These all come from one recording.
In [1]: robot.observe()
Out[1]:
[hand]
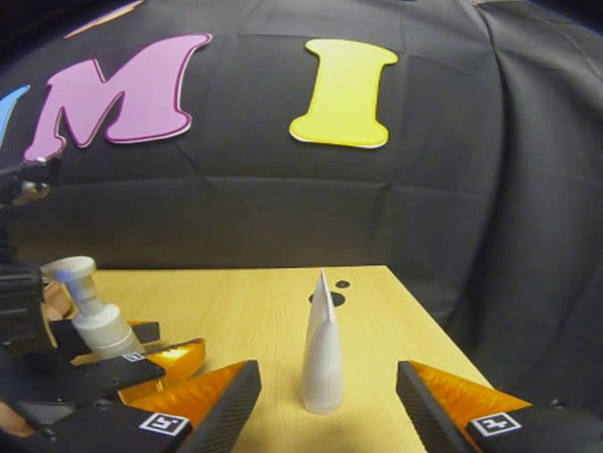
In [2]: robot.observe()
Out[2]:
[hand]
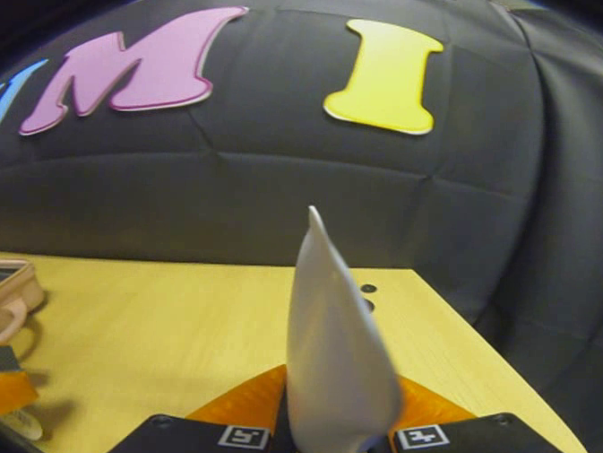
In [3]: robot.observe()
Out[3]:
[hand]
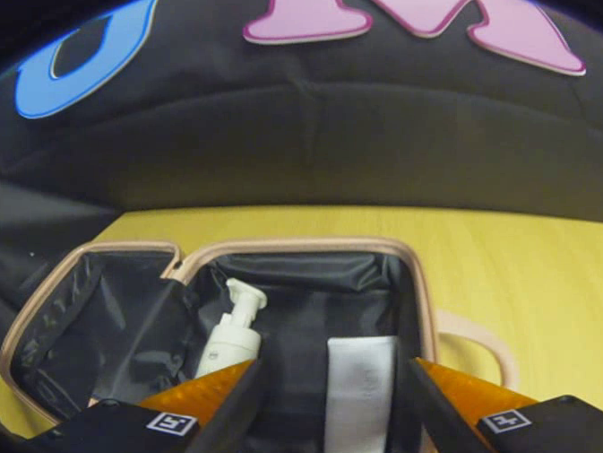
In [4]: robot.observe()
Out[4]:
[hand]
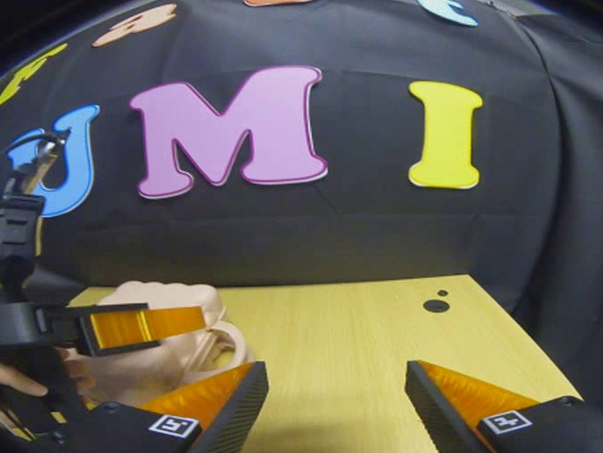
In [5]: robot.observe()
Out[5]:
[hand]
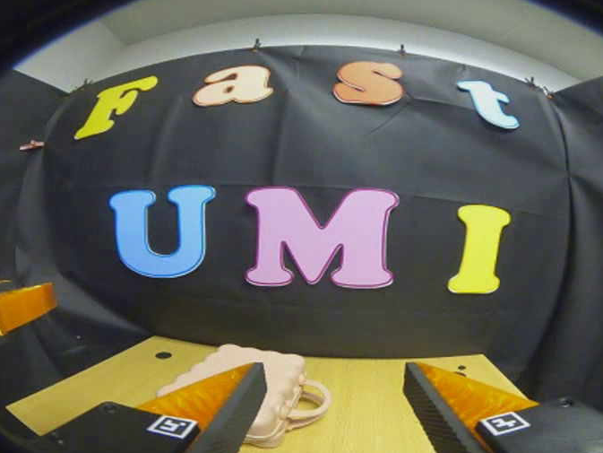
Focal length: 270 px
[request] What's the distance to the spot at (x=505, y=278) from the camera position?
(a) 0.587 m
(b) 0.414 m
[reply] (a) 0.587 m
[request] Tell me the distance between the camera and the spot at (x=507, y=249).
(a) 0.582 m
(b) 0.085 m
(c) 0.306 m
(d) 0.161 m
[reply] (a) 0.582 m
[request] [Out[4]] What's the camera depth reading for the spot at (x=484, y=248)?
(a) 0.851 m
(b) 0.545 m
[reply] (b) 0.545 m
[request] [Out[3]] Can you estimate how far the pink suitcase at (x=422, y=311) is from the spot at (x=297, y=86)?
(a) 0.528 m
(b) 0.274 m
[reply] (b) 0.274 m
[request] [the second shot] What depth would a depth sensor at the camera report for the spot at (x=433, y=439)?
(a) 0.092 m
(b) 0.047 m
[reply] (b) 0.047 m
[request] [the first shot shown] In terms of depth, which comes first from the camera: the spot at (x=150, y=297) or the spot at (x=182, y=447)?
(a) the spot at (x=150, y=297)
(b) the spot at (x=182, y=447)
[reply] (b) the spot at (x=182, y=447)
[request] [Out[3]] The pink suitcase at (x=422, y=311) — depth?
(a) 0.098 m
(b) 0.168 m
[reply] (b) 0.168 m
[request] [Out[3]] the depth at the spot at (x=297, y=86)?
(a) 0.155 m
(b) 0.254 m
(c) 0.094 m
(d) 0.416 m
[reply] (b) 0.254 m
